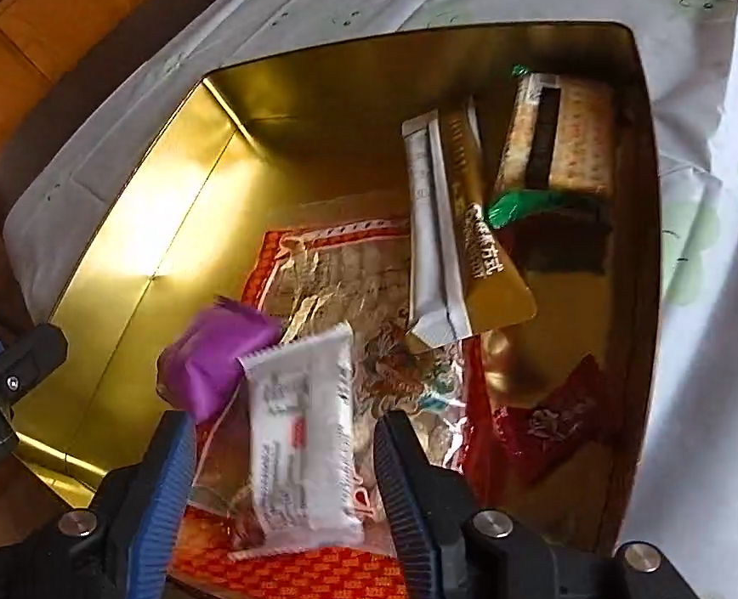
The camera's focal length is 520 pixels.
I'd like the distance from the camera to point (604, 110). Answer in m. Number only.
0.213

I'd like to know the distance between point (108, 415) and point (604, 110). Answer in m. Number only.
0.304

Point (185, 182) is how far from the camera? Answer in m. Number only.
0.326

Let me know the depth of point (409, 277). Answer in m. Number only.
0.216

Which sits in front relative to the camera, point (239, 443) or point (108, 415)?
point (239, 443)

